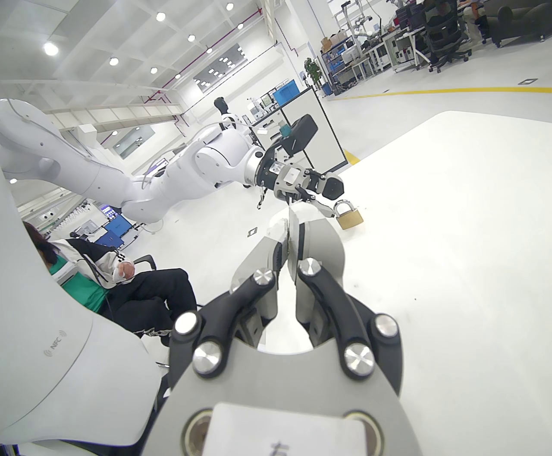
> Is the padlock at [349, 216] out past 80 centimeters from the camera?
No.
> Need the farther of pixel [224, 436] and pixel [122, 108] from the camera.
Pixel [122, 108].
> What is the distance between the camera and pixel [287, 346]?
Approximately 29.3 centimeters.
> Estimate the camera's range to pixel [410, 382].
Approximately 18.5 centimeters.
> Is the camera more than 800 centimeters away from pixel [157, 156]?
No.
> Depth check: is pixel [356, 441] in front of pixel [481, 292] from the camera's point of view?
Yes.
